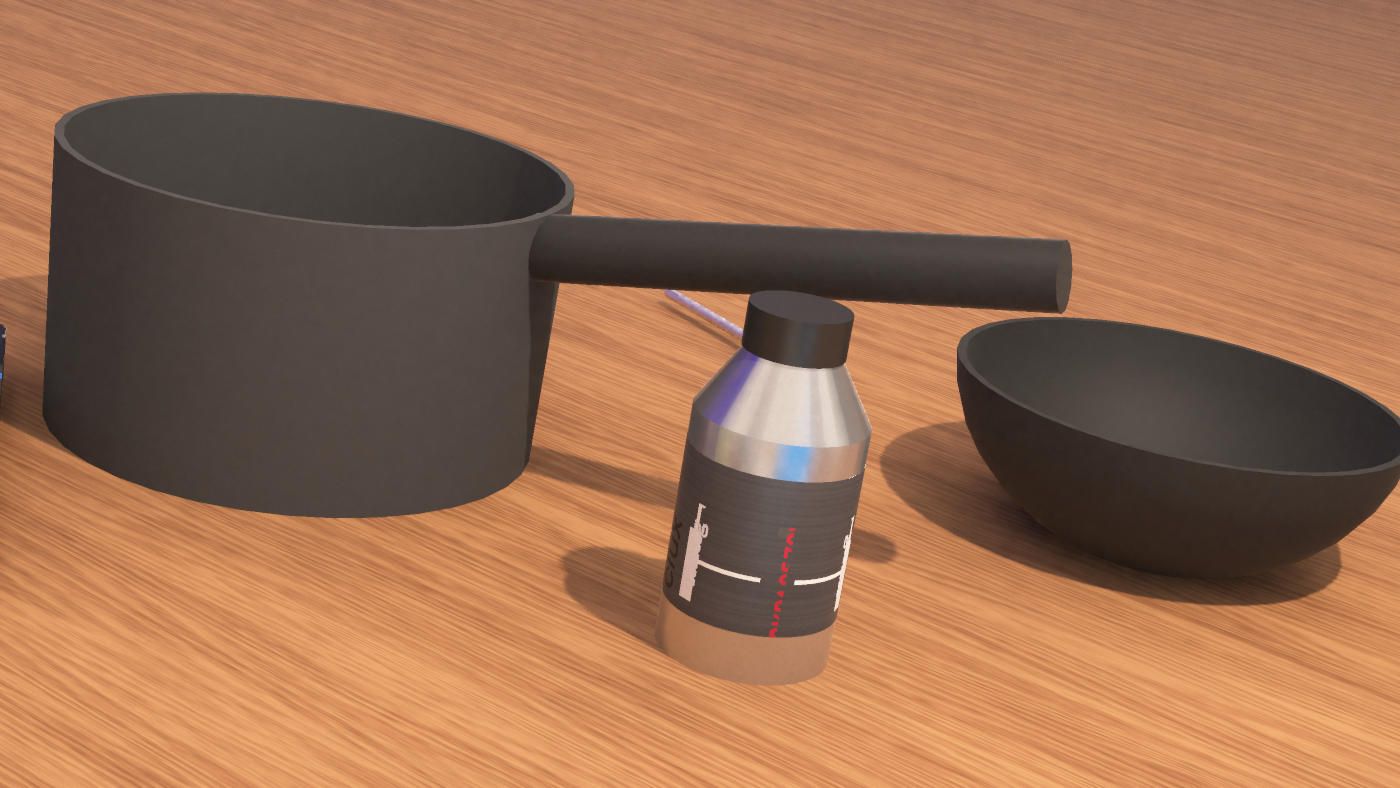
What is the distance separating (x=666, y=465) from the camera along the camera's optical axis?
2.687ft

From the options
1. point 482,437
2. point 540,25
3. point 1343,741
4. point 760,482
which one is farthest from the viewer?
point 540,25

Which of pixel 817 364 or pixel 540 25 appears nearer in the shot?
pixel 817 364

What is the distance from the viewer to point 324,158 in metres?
0.852

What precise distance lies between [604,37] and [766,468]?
1.017 metres

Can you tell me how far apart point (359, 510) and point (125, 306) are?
0.312ft

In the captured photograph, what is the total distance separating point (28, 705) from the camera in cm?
58.2

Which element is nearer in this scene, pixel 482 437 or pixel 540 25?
pixel 482 437

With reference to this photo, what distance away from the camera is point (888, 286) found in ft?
2.291

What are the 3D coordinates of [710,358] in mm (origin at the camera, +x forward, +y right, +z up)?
(947, 4, 14)

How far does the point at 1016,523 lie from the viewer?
81.9 centimetres

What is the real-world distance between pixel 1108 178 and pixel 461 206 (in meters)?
0.674

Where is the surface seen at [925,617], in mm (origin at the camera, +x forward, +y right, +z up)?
(725, 70, -70)

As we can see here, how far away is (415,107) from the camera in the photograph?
4.290 feet

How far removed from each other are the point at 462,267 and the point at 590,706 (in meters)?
0.156

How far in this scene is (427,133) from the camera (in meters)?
0.846

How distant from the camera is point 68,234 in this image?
0.728 metres
